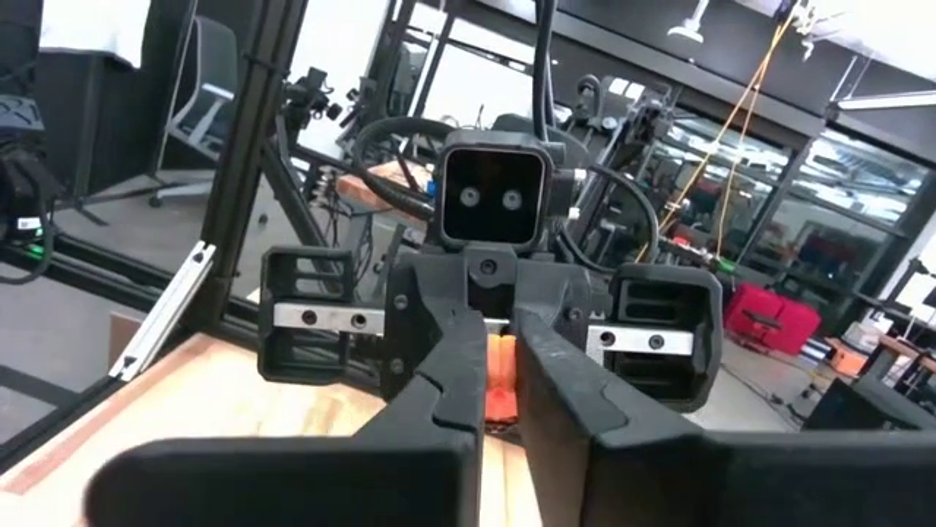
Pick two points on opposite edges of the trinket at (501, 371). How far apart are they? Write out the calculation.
Physical size ~ 2.0 cm
Opposite edges: (501, 335), (501, 426)
Apparent size = 426 - 335 = 91 px
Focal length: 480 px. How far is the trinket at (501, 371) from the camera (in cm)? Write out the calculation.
Depth = focal length * physical size / apparent size = 480 * 2.0 / 91 = 10.5 cm
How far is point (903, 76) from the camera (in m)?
3.864
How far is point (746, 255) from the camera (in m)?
4.491
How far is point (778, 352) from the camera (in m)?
4.612
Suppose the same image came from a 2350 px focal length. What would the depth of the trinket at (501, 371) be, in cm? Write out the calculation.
Depth = focal length * physical size / apparent size = 2350 * 2.0 / 91 = 51.6 cm
